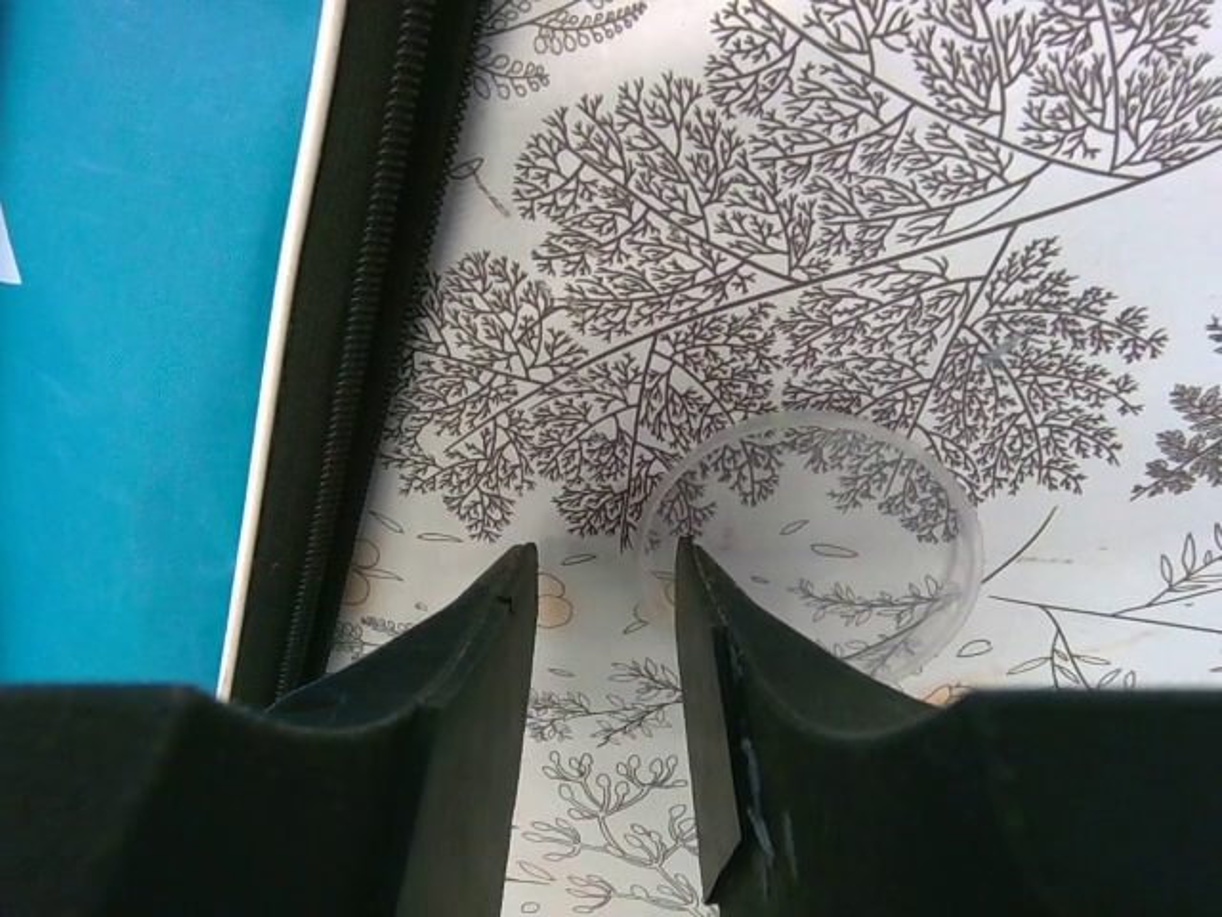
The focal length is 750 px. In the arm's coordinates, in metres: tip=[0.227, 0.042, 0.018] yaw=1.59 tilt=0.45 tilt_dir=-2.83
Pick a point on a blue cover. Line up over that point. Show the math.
Blue cover: pixel (149, 113)
Going straight down, the gripper lands at: (611, 539)
Error right in the picture ≈ -0.062 m
Error up in the picture ≈ 0.082 m
Picture right, in the arm's axes = (cos(yaw), sin(yaw)) = (cos(1.59), sin(1.59)) = (-0.019, 1.000)
Picture up, in the arm's axes = (-sin(yaw), cos(yaw)) = (-1.000, -0.019)
Move = error right × picture right + error up × picture up = -0.062 × (-0.019, 1.000) + 0.082 × (-1.000, -0.019) = (-0.081, -0.064) m
Goal = tip + move = (0.227, 0.042) + (-0.081, -0.064) = (0.146, -0.022) m
Length of the move = √((-0.081)² + (-0.064)²) = 0.103 m
Lined up to begin with (within 0.02 m)? 0.103 ≥ 0.02, so no
